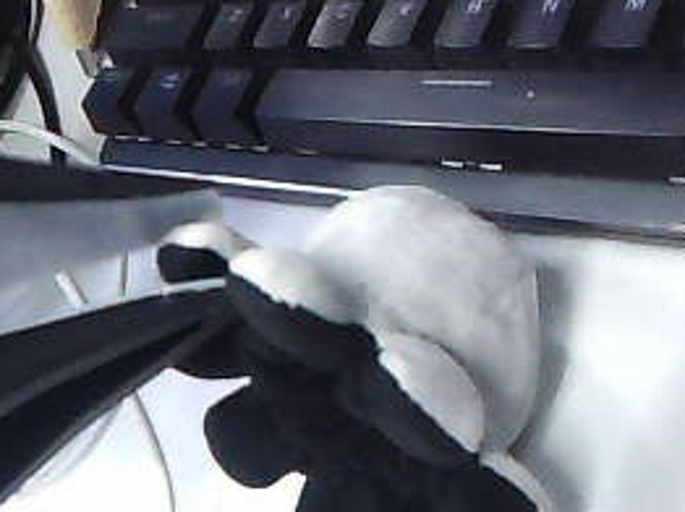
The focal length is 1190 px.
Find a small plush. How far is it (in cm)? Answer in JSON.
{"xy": [380, 338], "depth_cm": 21.1}
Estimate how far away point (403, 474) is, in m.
0.224
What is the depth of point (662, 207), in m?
0.229
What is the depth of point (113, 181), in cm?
22.1
